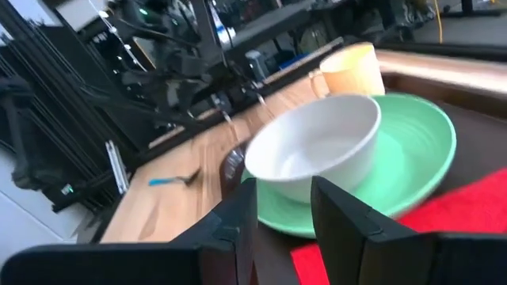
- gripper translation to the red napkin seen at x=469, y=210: 16cm to the right, 7cm down and 8cm forward
